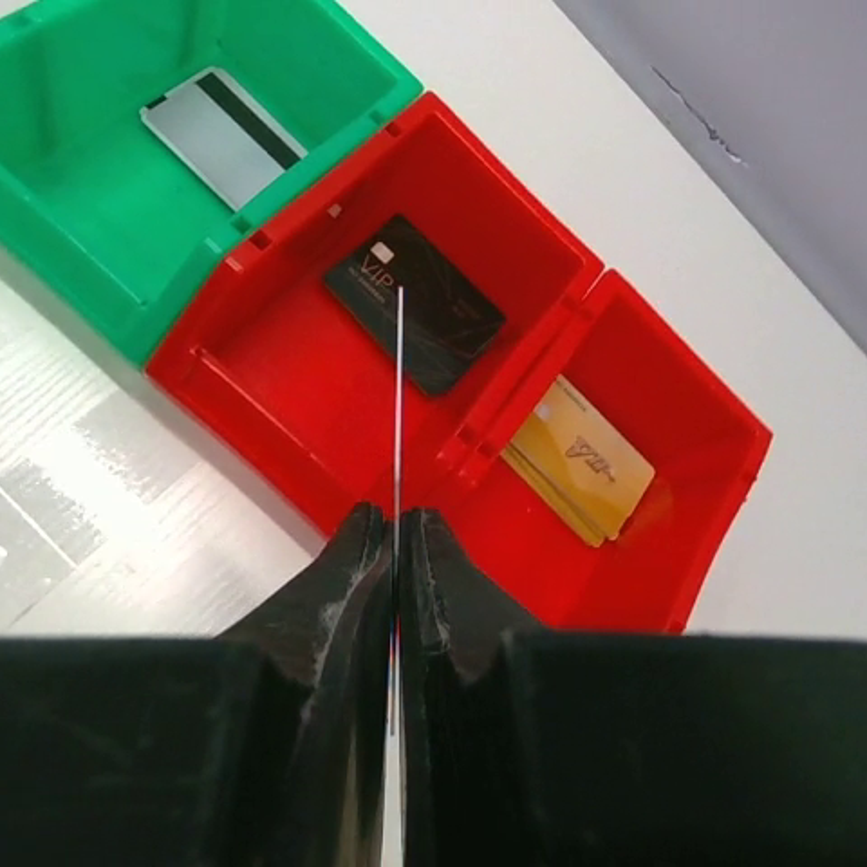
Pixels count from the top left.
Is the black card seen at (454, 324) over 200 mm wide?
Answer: no
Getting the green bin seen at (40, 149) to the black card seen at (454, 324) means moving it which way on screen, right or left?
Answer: right
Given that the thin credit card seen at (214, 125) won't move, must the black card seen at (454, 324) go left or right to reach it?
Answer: left
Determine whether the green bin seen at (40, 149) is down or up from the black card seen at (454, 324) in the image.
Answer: up
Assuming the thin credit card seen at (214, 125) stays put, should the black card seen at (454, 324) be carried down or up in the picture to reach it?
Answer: up
